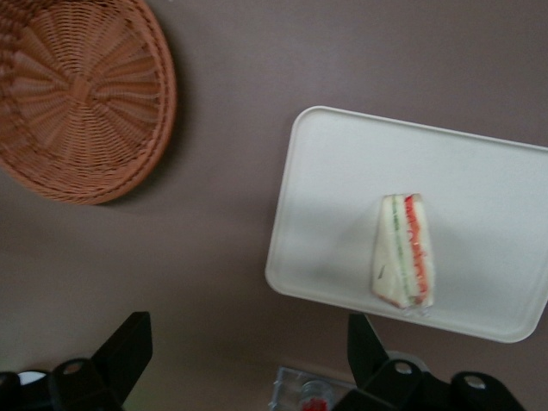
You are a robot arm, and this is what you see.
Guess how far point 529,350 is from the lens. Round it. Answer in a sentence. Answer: The camera is separated from point 529,350 by 18 inches.
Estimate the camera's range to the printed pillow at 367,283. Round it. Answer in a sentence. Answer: I don't see a printed pillow.
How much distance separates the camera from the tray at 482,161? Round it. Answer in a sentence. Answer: The distance from the camera to the tray at 482,161 comes out to 16 inches.
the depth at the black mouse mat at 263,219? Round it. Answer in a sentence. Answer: I don't see the black mouse mat anywhere in the frame.
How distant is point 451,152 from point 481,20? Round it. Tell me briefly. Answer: Straight-line distance, point 481,20 to point 451,152: 6 inches.
